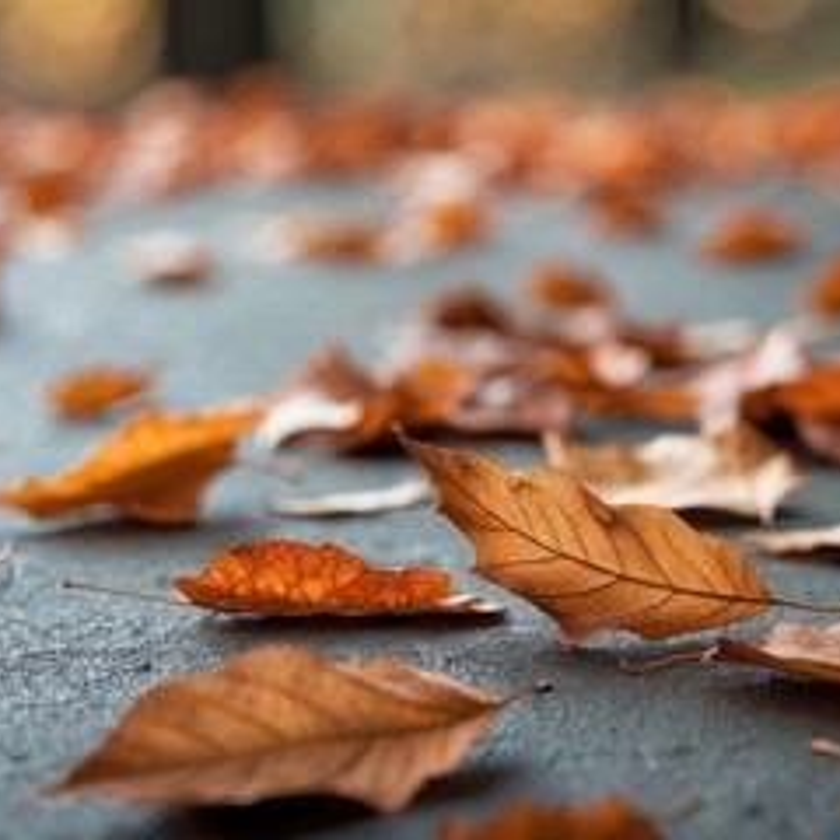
Operator: Judging by depth only, is the point at (362, 596) nearer to the viewer than the leaf lying flat on ground at (288, 733)?
Robot: nope
Operator: Straight-line distance, the point at (187, 719) to the leaf lying flat on ground at (288, 733)? I need it in inches.
Robot: Roughly 0.7 inches in a straight line.
Operator: Tell me if the point at (187, 719) is nearer to the camera than 10 inches.
Robot: nope
Operator: What's the camera's distance to the point at (292, 582)? I need it in inches.
Robot: I'd say 24.5 inches.
Operator: Estimate the distance between the camera and the point at (215, 610). I need it in inches.
Robot: The depth is 24.9 inches.
